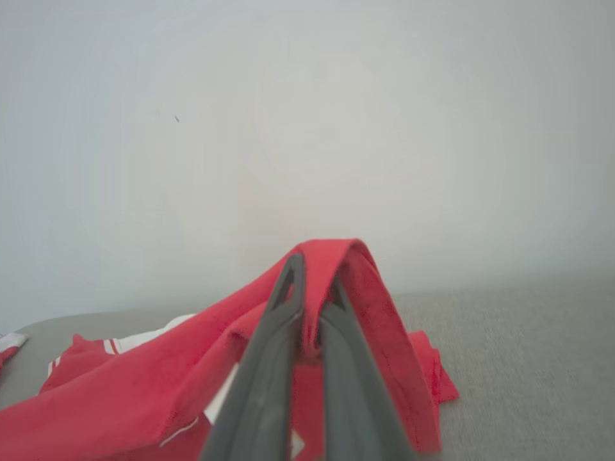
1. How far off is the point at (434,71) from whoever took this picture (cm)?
38.7 cm.
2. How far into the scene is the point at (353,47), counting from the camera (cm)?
40.2 cm.
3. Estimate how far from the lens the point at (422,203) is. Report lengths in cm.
44.3 cm.
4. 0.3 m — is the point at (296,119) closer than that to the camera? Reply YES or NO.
NO.
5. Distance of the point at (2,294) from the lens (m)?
0.787 m.
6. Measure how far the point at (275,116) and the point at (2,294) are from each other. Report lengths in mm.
863 mm.
